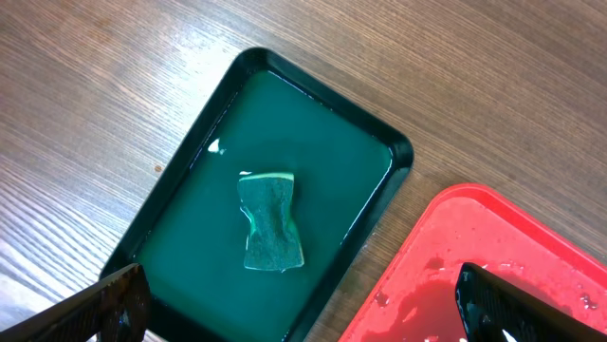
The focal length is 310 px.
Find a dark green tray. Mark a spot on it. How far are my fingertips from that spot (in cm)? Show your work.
Where the fingertips would meet: pixel (301, 280), depth ≈ 9.5 cm
Dark green tray: pixel (277, 124), depth ≈ 31.5 cm
Forward = object depth − fingertip depth = 31.5 − 9.5 = 22.0 cm
Right of the fingertips ≈ -2.7 cm
Down from the fingertips ≈ -8.1 cm
Distance = √(forward² + right² + down²) = √(22.0² + (-2.7)² + (-8.1)²) = 23.6 cm
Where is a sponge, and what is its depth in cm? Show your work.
Position in the image: (272, 253)
Edge pixels: (266, 174), (274, 269)
Span in pixels = √((274 − 266)² + (269 − 174)²) = 95 px
Actual span ≈ 9.1 cm
Depth = focal length × actual span ÷ span in pixels = 310 × 9.1 ÷ 95 = 29.7 cm
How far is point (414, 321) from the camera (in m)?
0.316
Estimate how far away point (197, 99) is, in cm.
31.5
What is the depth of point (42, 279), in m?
0.306
